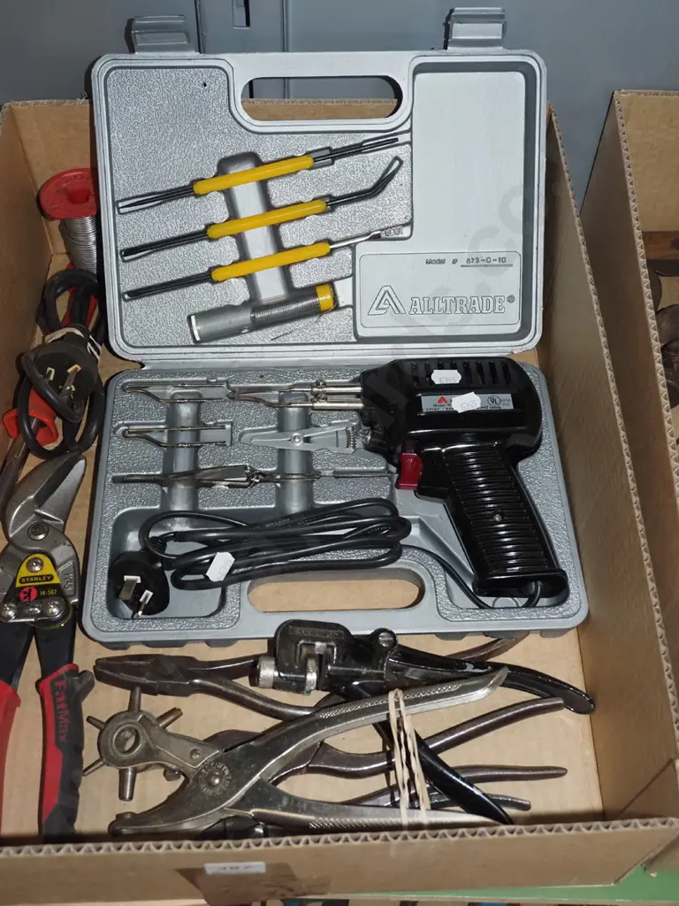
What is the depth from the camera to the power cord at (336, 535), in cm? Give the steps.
Opposite edges: (143, 548), (454, 569)
Physical span across the line of sight ~ 17.5 cm
Span in pixels = sqrt((454 - 143)**2 + (569 - 548)**2) = 312 px
Focal length ~ 990 px
Depth = focal length * physical span / span in pixels = 990 * 17.5 / 312 = 55.5 cm
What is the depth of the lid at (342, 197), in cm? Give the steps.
Opposite edges: (97, 185), (545, 185)
Physical span across the line of sight ~ 28.0 cm
Span in pixels = 545 - 97 = 448 px
Depth = focal length * physical span / span in pixels = 990 * 28.0 / 448 = 61.9 cm
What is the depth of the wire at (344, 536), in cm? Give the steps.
Opposite edges: (139, 541), (444, 558)
Physical span across the line of sight ~ 17.1 cm
Span in pixels = sqrt((444 - 139)**2 + (558 - 541)**2) = 305 px
Depth = focal length * physical span / span in pixels = 990 * 17.1 / 305 = 55.5 cm
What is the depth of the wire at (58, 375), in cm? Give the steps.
Opposite edges: (69, 268), (53, 458)
Physical span across the line of sight ~ 12.9 cm
Span in pixels = sqrt((69 - 53)**2 + (458 - 268)**2) = 191 px
Depth = focal length * physical span / span in pixels = 990 * 12.9 / 191 = 66.9 cm
